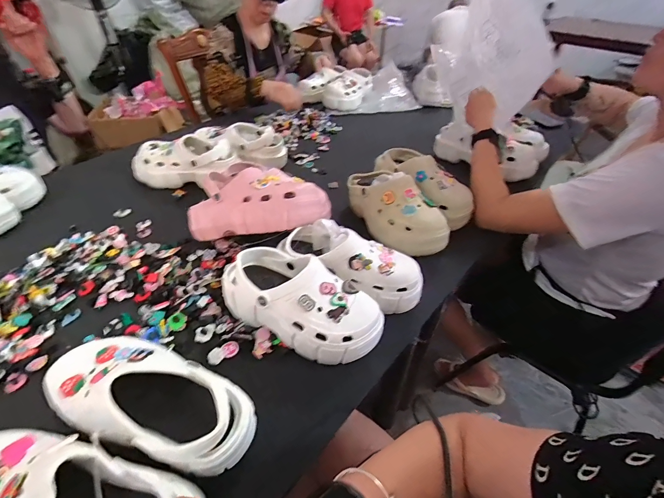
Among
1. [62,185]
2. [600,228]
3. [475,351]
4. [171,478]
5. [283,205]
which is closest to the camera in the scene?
[171,478]

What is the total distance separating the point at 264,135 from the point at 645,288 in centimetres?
94.9

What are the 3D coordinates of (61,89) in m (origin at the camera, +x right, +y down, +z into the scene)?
(-0.816, -0.481, 0.991)

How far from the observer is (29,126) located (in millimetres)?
939

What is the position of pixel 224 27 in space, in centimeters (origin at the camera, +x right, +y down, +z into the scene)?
(-39.1, -80.7, 119.4)

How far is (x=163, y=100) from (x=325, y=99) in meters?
1.675

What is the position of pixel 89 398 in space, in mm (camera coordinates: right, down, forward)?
(-260, 160, 351)

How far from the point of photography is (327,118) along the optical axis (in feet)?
3.685

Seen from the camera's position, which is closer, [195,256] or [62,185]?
[195,256]

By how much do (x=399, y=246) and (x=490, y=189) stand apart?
0.250 meters

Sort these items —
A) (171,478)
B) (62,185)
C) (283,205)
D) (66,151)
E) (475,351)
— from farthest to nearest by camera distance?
(66,151) → (475,351) → (62,185) → (283,205) → (171,478)

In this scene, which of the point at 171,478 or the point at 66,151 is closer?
the point at 171,478

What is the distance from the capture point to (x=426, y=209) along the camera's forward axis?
61.8 cm

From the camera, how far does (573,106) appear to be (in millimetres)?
860

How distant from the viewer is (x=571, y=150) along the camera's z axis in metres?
1.376

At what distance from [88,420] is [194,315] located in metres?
0.200

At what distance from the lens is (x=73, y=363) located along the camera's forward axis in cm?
39.3

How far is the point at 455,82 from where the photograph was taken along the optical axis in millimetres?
840

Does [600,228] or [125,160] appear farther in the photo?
[125,160]

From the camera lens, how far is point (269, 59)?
4.412 feet

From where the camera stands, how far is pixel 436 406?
4.038 feet

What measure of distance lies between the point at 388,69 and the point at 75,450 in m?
1.465

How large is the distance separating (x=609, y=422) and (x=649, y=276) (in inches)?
31.74
